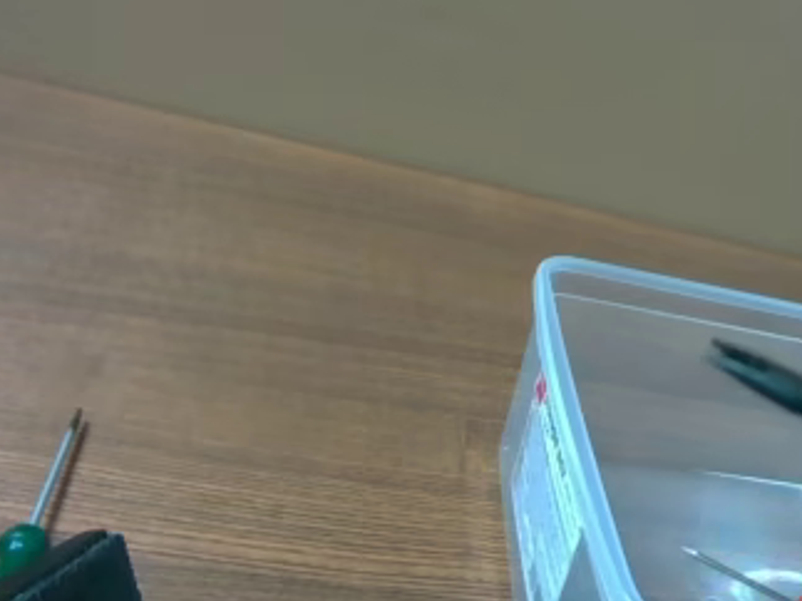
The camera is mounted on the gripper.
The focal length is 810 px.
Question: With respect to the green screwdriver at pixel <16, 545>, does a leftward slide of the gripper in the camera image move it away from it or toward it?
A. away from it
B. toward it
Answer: B. toward it

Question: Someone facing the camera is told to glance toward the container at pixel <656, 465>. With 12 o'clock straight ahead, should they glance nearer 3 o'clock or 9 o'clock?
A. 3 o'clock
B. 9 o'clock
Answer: B. 9 o'clock

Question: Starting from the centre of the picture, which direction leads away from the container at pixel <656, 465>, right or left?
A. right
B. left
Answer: B. left

